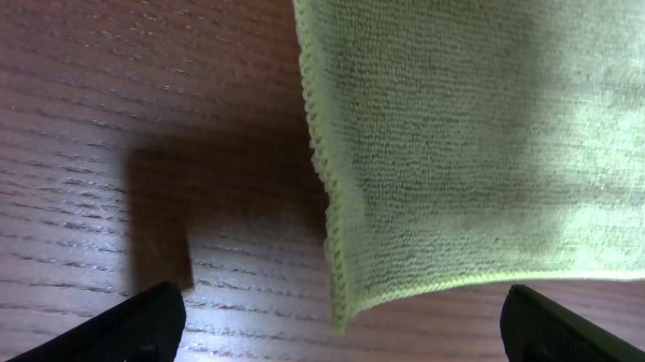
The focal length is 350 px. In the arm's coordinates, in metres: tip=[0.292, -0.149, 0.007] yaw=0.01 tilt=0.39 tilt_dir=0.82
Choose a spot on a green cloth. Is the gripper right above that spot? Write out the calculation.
Green cloth: pixel (492, 92)
Spot straight below the gripper: (329, 289)
Error right in the image ≈ 0.058 m
Error up in the image ≈ 0.058 m
Image right, in the arm's axes = (cos(yaw), sin(yaw)) = (cos(0.01), sin(0.01)) = (1.000, 0.010)
Image up, in the arm's axes = (-sin(yaw), cos(yaw)) = (-0.010, 1.000)
Move = error right × image right + error up × image up = 0.058 × (1.000, 0.010) + 0.058 × (-0.010, 1.000) = (0.057, 0.059) m
Target = tip + move = (0.292, -0.149) + (0.057, 0.059) = (0.349, -0.090) m
Length of the move = √(0.057² + 0.059²) = 0.082 m
Lined up (within 0.02 m)? 0.082 ≥ 0.02, so no
